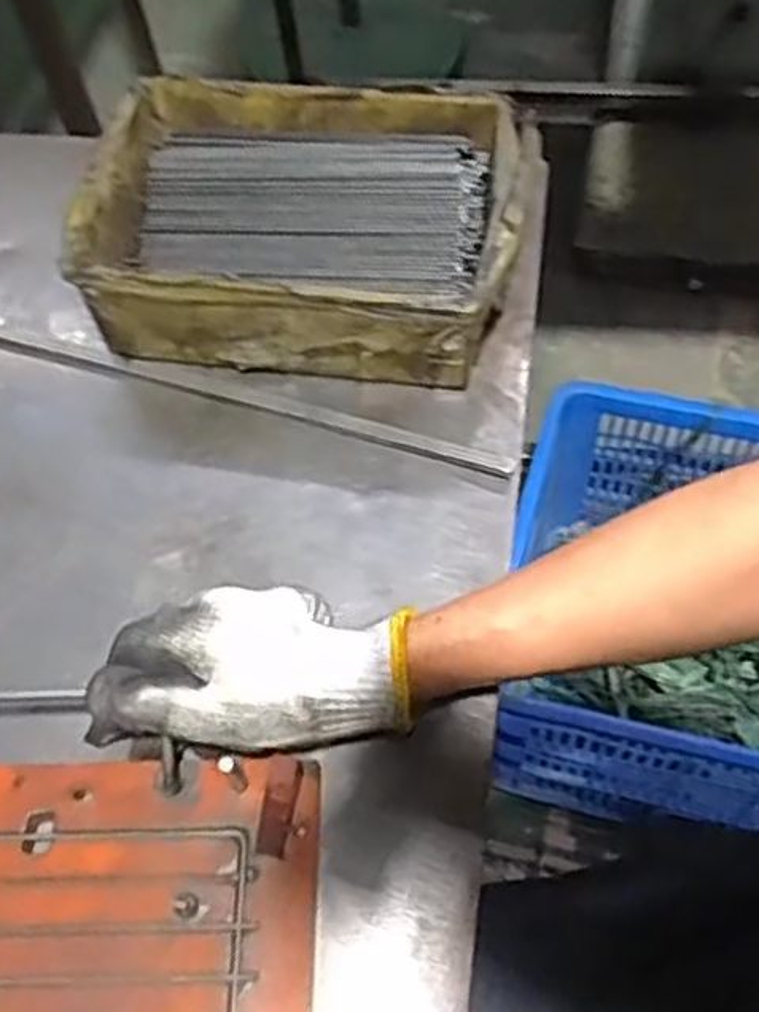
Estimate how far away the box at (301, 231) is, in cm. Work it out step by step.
Endpoints: (72, 201), (520, 244)
Real span ≈ 27.7 cm
Span in pixels = √((520 − 72)² + (244 − 201)²) = 450 px
Focal length ≈ 940 px
Distance from the camera = focal length × real span / span in pixels = 940 × 27.7 / 450 = 57.9 cm
